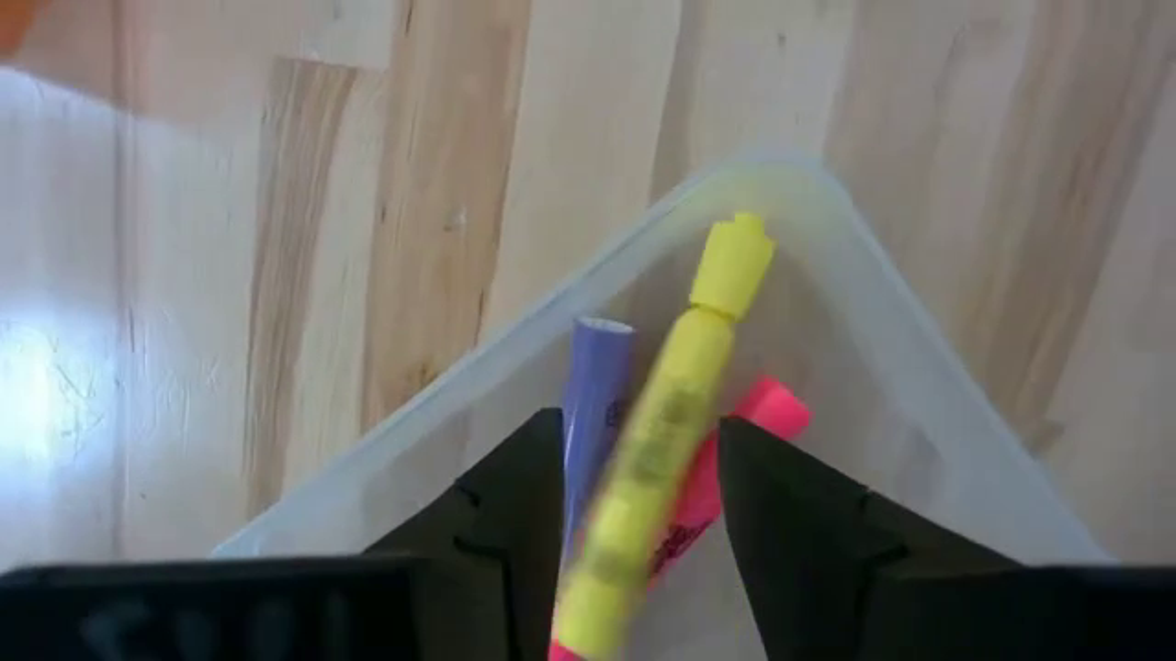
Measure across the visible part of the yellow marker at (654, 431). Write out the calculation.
True size ~ 2.0 cm
Edge pixels: (628, 421), (694, 447)
Apparent size = sqrt((694 - 628)**2 + (447 - 421)**2) = 71 px
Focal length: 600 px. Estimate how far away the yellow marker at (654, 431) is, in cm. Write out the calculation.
Depth = focal length * true size / apparent size = 600 * 2.0 / 71 = 16.9 cm
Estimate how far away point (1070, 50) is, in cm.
15.6
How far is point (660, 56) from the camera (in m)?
0.173
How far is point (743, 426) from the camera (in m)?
0.099
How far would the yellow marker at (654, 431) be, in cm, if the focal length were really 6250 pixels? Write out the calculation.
Depth = focal length * true size / apparent size = 6250 * 2.0 / 71 = 176.1 cm
